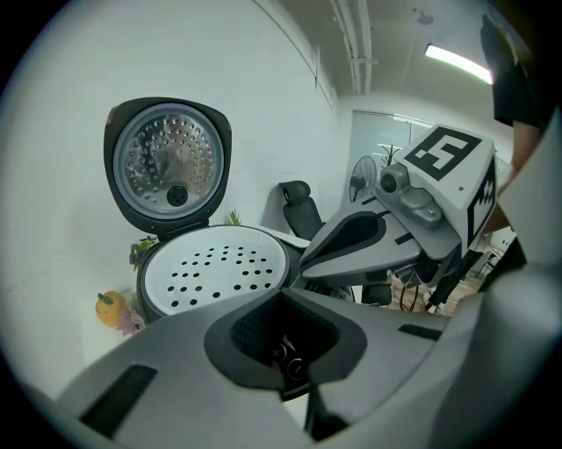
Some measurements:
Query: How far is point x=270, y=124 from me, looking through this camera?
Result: Point x=270, y=124 sits 64.9 cm from the camera.
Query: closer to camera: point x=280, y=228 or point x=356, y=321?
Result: Comparing point x=280, y=228 with point x=356, y=321, the nearer to the camera is point x=356, y=321.
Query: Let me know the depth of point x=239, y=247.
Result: Seen from the camera, point x=239, y=247 lies at a depth of 29.1 cm.
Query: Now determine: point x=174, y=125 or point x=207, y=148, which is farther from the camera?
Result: In this photo, of point x=174, y=125 and point x=207, y=148, the more distant one is point x=207, y=148.
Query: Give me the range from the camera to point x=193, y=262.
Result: In this image, the depth of point x=193, y=262 is roughly 23.6 cm.
